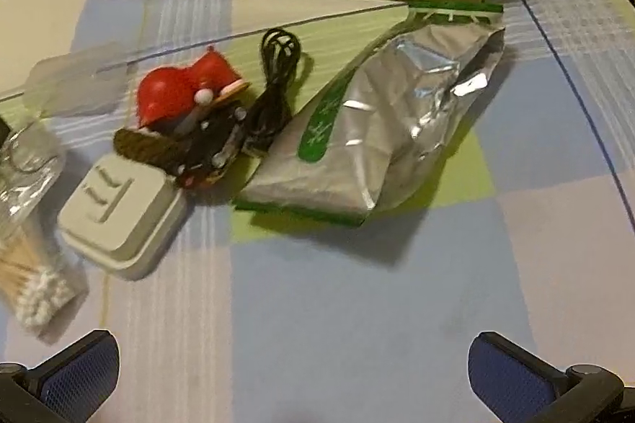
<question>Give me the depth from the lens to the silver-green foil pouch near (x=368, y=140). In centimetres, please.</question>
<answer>26.3</answer>
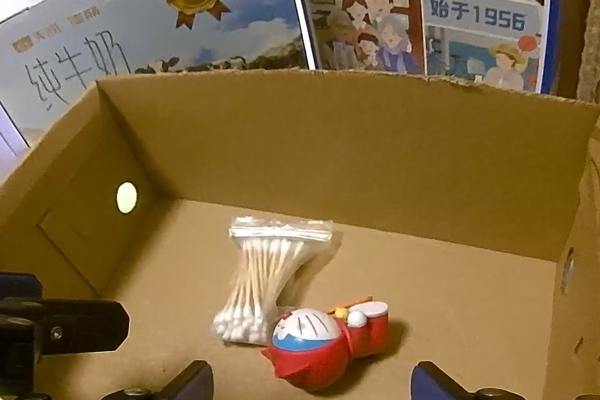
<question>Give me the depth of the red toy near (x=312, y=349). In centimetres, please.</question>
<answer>23.8</answer>
